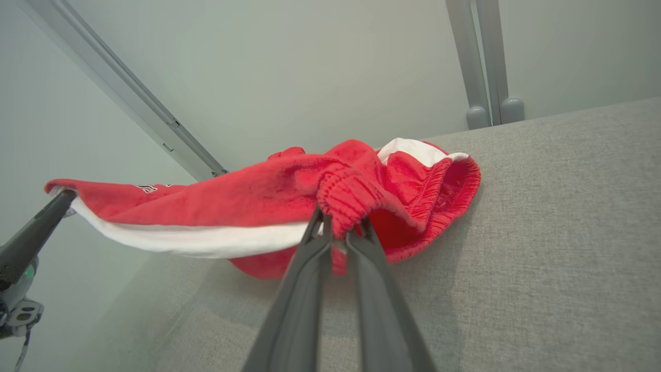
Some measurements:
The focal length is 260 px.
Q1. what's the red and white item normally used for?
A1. Wearing as clothing

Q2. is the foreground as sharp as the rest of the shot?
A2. No, the near parts of the gripper fingers are blurry while the fabric behind is fairly sharp.

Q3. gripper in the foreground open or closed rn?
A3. It looks closed, with its fingers pinching the fabric.

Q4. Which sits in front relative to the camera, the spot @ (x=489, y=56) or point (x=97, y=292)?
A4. spot @ (x=489, y=56)

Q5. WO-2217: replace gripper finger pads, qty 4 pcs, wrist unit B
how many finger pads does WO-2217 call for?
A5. 4 pcs

